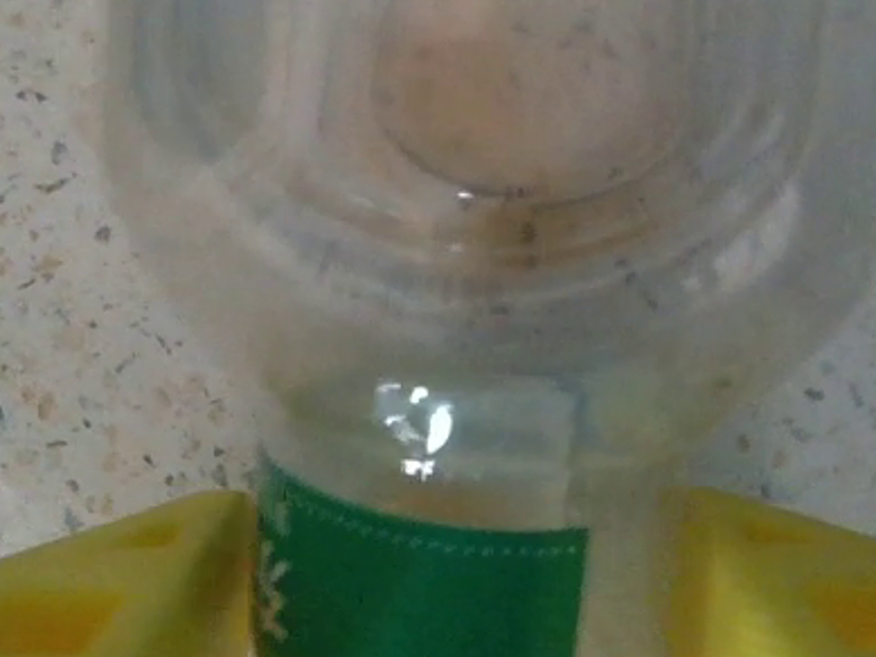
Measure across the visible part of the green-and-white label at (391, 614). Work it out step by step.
Physical span ≈ 2.8 cm
Edges: (255, 585), (572, 653)
Span in pixels = √((572 − 255)² + (653 − 585)²) = 324 px
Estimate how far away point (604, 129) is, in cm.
11.0
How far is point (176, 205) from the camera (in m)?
0.114
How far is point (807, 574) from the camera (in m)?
0.070
